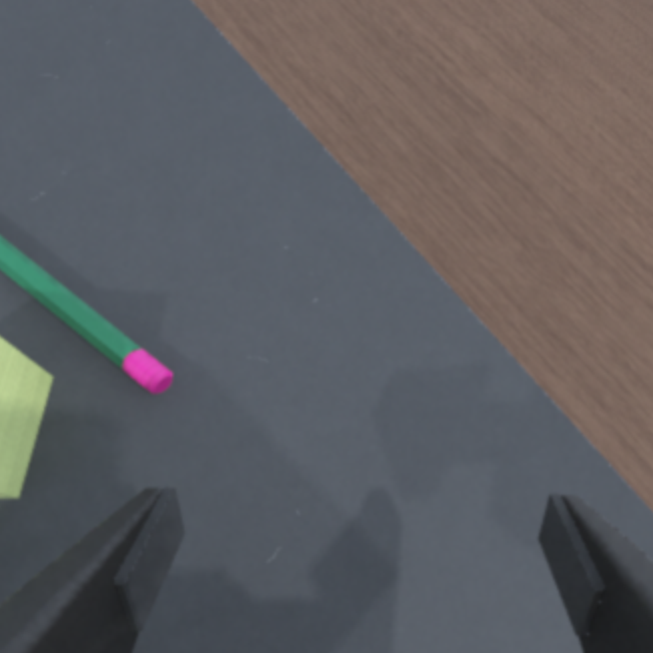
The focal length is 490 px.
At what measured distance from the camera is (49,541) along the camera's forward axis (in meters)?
0.152

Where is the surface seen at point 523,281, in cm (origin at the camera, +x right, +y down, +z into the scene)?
(43.8, -9.2, 105.3)

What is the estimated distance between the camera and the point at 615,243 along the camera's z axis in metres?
1.106

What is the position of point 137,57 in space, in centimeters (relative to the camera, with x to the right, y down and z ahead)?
(-8.5, -12.2, 25.6)

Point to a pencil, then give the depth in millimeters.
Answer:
[33, 279], 187 millimeters

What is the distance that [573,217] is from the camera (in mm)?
1141

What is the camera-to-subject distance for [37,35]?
261 mm

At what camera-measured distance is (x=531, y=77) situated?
137.0 cm

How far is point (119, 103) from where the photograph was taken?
0.242 m

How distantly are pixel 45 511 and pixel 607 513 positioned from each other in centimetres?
18.3

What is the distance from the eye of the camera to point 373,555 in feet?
0.485

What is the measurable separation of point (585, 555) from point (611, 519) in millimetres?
98

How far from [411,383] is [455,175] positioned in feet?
3.684

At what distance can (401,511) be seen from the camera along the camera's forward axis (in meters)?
0.154
